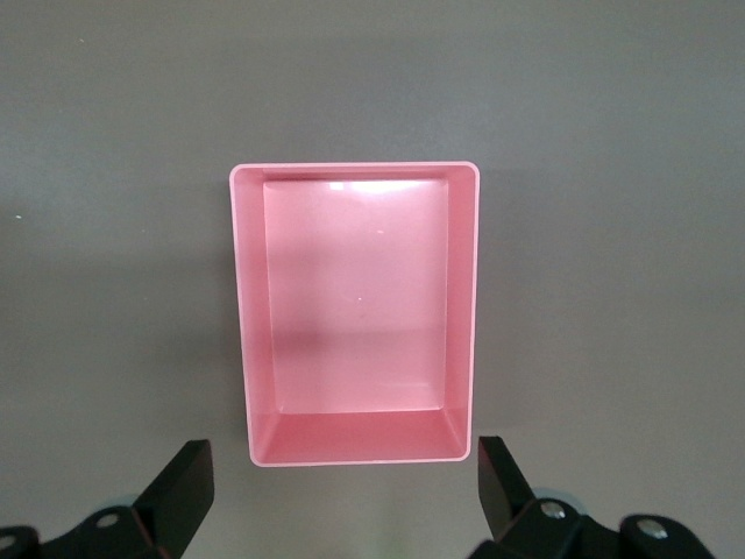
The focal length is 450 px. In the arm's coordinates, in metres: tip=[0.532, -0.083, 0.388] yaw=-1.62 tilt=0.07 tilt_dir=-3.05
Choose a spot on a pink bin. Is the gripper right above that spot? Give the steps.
Pink bin: pixel (355, 253)
Going straight down, the gripper lands at: (359, 270)
Gap right in the image ≈ -0.005 m
Gap up in the image ≈ 0.021 m
Image right, in the arm's axes = (cos(yaw), sin(yaw)) = (cos(-1.62), sin(-1.62)) = (-0.049, -0.999)
Image up, in the arm's axes = (-sin(yaw), cos(yaw)) = (0.999, -0.049)
Move = gap right · image right + gap up · image up = -0.005 · (-0.049, -0.999) + 0.021 · (0.999, -0.049) = (0.021, 0.004) m
Goal = tip + move = (0.532, -0.083) + (0.021, 0.004) = (0.553, -0.079) m
Length of the move = √(0.021² + 0.004²) = 0.021 m
Lined up (within 0.02 m)? 0.021 ≥ 0.02, so no
